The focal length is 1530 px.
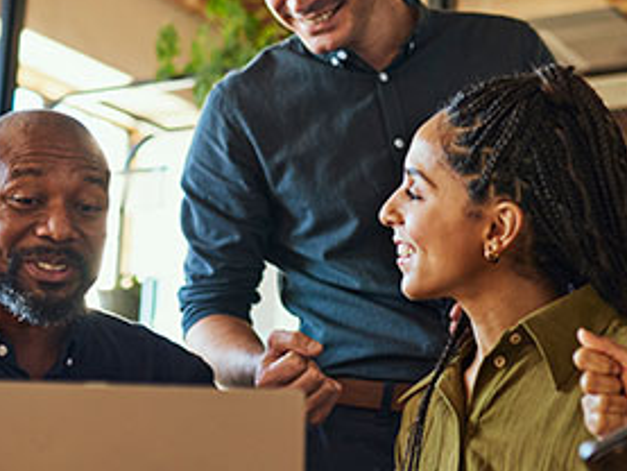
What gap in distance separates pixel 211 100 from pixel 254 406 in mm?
1345

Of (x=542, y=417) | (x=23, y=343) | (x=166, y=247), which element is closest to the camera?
(x=542, y=417)

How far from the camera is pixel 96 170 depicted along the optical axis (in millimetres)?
2253

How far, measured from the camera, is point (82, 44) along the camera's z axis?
13.3ft

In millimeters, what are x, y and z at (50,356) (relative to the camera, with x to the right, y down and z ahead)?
(-370, 170, 2234)

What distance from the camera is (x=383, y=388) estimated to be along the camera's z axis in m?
2.17

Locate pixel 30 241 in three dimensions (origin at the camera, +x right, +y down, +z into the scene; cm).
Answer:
(-39, 1, 220)

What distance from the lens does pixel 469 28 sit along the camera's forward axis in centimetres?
240

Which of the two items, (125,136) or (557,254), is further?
(125,136)

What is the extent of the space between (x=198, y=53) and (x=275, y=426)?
281cm

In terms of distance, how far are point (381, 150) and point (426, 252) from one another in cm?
47

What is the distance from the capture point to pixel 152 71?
3939 millimetres

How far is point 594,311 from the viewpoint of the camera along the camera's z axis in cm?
179

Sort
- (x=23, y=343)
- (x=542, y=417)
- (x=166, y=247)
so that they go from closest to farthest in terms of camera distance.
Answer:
(x=542, y=417), (x=23, y=343), (x=166, y=247)

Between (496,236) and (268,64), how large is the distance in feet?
2.38

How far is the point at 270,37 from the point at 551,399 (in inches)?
89.7

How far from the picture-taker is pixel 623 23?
10.1 feet

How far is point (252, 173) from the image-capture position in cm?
240

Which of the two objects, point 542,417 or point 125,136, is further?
point 125,136

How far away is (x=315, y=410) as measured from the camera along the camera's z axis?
1.83m

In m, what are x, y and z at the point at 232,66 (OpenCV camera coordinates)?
(-0.20, -0.42, 3.83)

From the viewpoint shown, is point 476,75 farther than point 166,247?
No

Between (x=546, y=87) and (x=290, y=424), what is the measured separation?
0.89 meters
